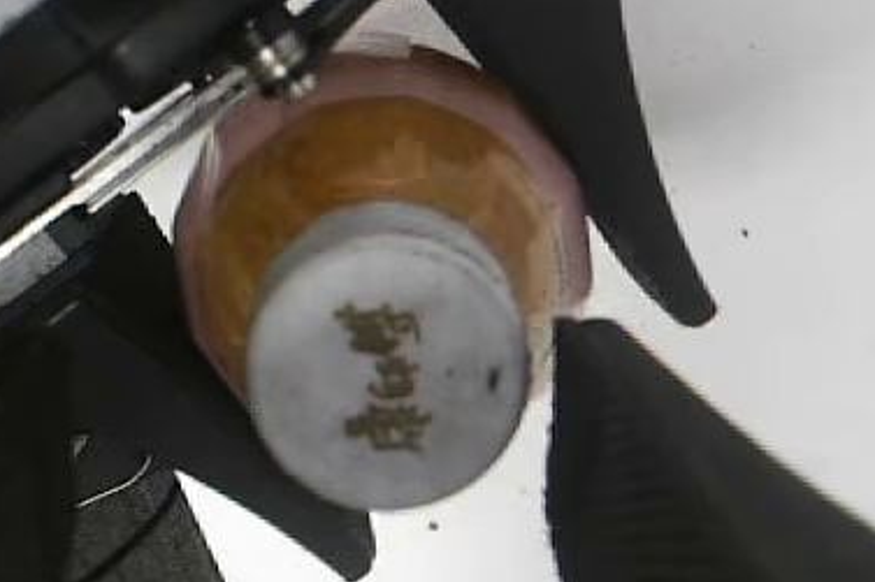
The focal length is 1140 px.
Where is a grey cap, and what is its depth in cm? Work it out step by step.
Pixel: (391, 367)
Opposite edges: (371, 206), (401, 506)
Span in pixels = sqrt((401 - 371)^2 + (506 - 206)^2) = 301 px
True span: about 3.1 cm
Depth = focal length * true span / span in pixels = 1140 * 3.1 / 301 = 11.7 cm
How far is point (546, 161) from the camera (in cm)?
16.2
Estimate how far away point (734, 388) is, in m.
0.333
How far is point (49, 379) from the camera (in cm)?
10.7
